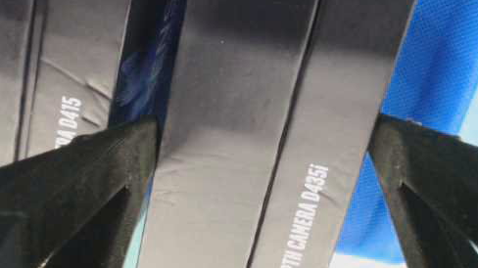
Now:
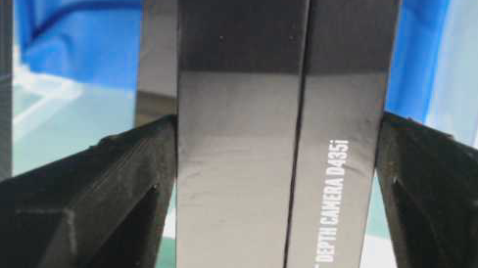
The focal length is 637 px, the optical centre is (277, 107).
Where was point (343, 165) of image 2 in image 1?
moved
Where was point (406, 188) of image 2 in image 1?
on the gripper
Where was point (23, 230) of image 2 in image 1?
on the gripper
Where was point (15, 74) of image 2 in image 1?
out of view
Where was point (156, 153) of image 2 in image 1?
on the gripper
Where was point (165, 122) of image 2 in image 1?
on the gripper
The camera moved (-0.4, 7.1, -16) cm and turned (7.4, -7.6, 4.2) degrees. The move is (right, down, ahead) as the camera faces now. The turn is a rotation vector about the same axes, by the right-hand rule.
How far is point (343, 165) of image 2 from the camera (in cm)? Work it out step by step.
Same point in image 1: it moved, so can't triangulate
Depth ≈ 15.9 cm
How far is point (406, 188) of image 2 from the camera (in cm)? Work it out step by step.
Same point in image 1: it moves with the camera, so can't triangulate
Depth ≈ 12.9 cm
